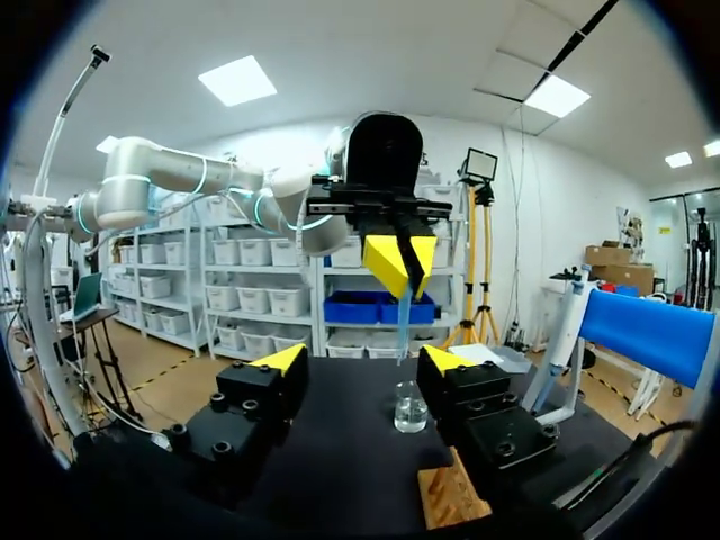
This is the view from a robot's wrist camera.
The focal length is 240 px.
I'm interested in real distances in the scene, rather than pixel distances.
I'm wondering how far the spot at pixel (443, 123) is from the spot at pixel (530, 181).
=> 4.0 ft
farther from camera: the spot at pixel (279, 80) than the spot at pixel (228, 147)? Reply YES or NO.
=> NO
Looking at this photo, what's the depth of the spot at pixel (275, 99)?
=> 6.2 ft
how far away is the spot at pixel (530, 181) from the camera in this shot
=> 7.2 ft
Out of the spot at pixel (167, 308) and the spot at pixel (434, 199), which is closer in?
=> The spot at pixel (434, 199)
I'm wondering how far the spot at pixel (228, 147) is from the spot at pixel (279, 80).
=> 4.2 ft
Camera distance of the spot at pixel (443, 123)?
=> 7.3 ft
